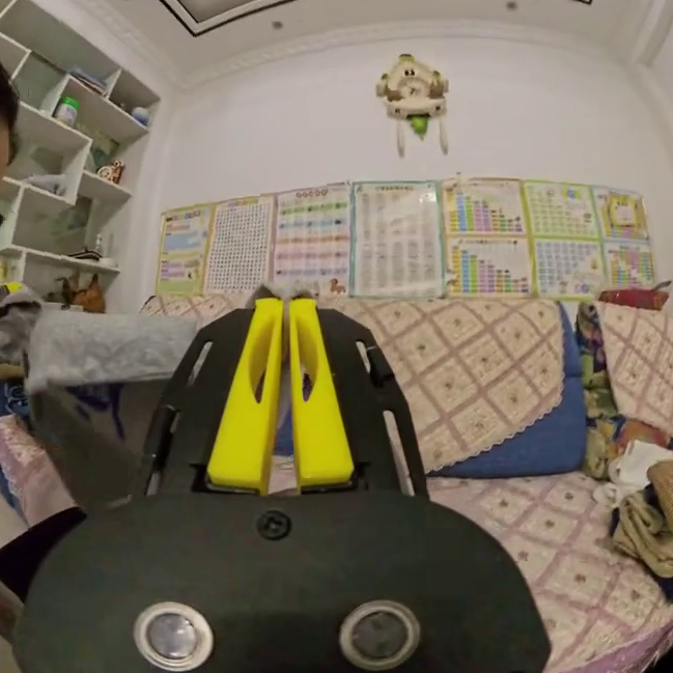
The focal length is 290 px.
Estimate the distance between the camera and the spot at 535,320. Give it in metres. 1.2 meters
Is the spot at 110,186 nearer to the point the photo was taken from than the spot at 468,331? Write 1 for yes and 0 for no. 0
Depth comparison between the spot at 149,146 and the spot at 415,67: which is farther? the spot at 149,146
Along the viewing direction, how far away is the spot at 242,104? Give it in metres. 2.0 meters
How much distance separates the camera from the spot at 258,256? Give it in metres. 2.0 meters
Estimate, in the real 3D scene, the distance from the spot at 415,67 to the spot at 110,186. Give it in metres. 2.7 meters
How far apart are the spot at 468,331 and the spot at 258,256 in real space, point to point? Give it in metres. 1.5 meters
